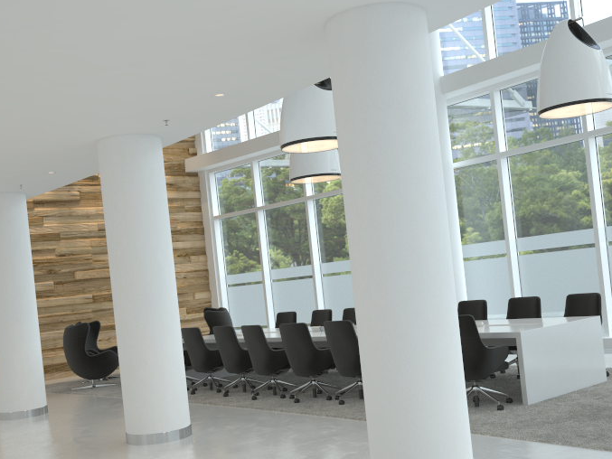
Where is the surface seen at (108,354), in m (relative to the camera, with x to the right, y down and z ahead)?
(-3.36, 2.13, 13.57)

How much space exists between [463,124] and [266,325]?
6693mm

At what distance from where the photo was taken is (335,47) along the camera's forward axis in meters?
5.15

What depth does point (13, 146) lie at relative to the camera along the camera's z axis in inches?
320

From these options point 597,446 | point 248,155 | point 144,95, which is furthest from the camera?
point 248,155

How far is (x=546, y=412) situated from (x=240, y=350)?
4.57m

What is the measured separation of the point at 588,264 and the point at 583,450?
659 centimetres

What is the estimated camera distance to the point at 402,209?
16.1ft

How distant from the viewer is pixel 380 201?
494cm

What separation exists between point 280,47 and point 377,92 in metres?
1.05

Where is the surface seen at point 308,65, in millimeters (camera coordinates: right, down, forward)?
(21, -1257, 6246)

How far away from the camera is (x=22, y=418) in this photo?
1076 cm

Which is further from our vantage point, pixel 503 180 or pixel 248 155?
pixel 248 155

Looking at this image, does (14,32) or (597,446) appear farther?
(597,446)

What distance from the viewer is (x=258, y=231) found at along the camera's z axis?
17657mm

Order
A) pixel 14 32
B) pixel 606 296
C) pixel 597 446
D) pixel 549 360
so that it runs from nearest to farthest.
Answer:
pixel 14 32
pixel 597 446
pixel 549 360
pixel 606 296

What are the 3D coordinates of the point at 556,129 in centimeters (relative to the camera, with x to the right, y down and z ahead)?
(382, -152, 1232)

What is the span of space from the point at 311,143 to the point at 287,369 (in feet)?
9.75

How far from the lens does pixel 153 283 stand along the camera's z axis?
8002 mm

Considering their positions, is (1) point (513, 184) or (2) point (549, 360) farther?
(1) point (513, 184)

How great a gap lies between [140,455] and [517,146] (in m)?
8.16

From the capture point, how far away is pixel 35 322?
11.1 metres

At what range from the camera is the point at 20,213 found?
1113cm
